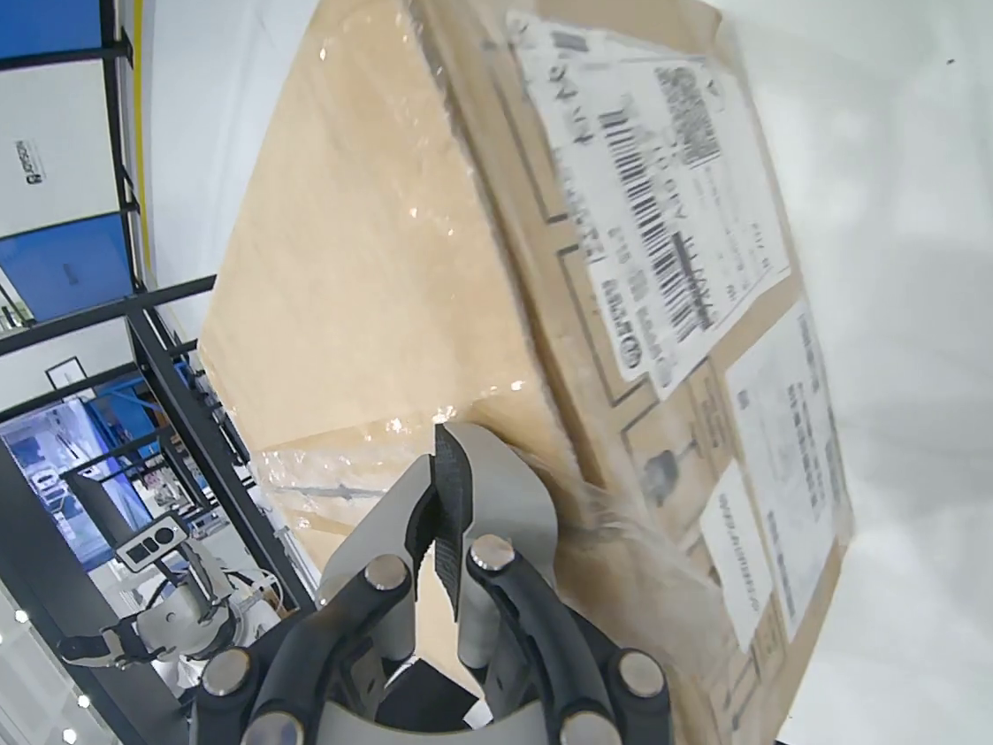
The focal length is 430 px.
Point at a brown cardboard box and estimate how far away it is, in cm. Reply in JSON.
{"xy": [412, 272], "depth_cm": 10.0}
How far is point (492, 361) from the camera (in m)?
0.09
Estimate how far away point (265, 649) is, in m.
0.08
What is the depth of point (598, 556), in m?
0.10
